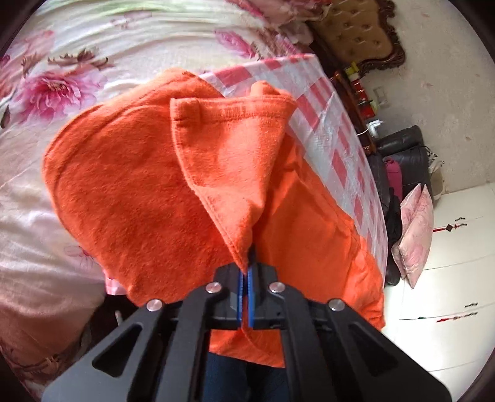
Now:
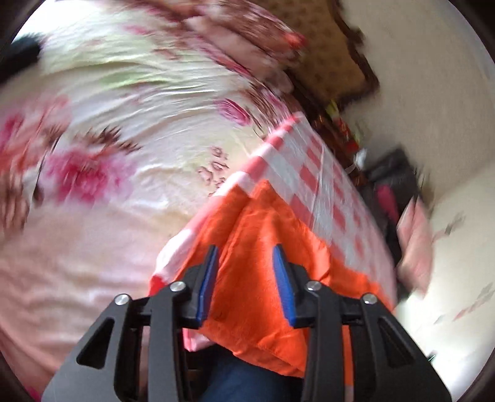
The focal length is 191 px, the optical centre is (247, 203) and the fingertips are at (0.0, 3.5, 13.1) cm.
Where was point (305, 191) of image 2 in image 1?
[299, 120]
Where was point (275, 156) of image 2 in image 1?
[264, 73]
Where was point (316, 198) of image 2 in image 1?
[314, 133]
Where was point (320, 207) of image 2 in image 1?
[317, 145]
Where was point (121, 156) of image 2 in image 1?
[93, 73]
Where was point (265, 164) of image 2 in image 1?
[247, 75]
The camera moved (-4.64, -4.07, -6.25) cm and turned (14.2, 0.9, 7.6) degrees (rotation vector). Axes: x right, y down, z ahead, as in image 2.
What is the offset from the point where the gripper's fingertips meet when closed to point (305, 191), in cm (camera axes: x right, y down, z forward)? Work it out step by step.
Same point in image 1: (299, 120)
Lens distortion: too large to triangulate
Depth by eye: about 32.6 cm
Right of the camera: about 10.2 cm
Down from the camera: about -2.1 cm
From the fingertips = (right, down, depth) - fingertips = (10.2, -2.1, 32.6) - (0.0, 3.5, 13.1) = (10.2, -5.6, 19.5) cm
Between the fingers? no
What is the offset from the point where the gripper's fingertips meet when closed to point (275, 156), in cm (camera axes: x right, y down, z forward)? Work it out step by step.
Same point in image 1: (264, 73)
Lens distortion: noticeable, but triangulation still works here
Without the rotation = (264, 73) rotated by (-14.2, -0.9, -7.6) degrees = (247, 133)
Parallax in x = 247 - 275 = -28 px
Pixels from centre = 247 - 247 = 0 px
Depth = (focal length * move right - pixels from centre * move ahead) / parallax = (191 * (-4.64) - 0 * (-6.25)) / (-28) = (-886.24 - 0) / (-28) = -886.24 / (-28) = 31.7 cm
Right of the camera: about 4.8 cm
Down from the camera: about -8.0 cm
From the fingertips = (right, down, depth) - fingertips = (4.8, -8.0, 31.7) - (0.0, 3.5, 13.1) = (4.8, -11.5, 18.6) cm
Between the fingers? no
